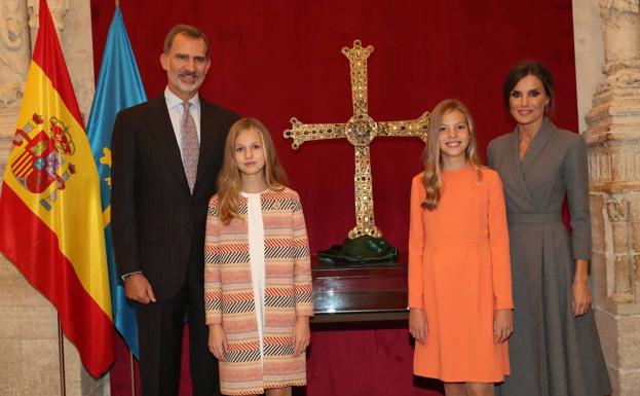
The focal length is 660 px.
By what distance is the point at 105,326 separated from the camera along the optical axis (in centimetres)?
339

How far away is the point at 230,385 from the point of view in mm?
2559

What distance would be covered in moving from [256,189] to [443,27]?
6.68 ft

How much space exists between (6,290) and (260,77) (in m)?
1.91

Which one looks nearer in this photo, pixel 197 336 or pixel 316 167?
pixel 197 336

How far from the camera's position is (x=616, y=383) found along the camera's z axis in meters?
3.57

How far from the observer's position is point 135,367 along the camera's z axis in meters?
4.09

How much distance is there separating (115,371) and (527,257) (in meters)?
2.66

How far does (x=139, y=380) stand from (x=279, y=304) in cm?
192

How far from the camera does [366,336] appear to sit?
4176 millimetres

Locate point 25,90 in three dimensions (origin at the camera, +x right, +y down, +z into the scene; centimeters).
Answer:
(-154, -56, 342)

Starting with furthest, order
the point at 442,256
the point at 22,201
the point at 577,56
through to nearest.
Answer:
1. the point at 577,56
2. the point at 22,201
3. the point at 442,256

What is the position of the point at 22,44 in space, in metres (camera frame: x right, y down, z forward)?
(-1.66, -0.85, 3.65)

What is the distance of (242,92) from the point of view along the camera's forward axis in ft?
13.5

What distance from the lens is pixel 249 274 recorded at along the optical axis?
2576mm

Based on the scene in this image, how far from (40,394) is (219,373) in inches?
56.3

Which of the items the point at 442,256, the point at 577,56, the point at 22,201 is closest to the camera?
the point at 442,256

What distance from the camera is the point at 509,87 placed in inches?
117

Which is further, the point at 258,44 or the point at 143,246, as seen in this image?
the point at 258,44

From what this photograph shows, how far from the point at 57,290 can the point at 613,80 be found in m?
3.19

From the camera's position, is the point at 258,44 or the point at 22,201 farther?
the point at 258,44

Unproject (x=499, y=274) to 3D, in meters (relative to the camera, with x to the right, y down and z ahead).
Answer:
(0.72, 0.30, 2.61)

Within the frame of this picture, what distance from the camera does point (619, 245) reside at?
3.57 m
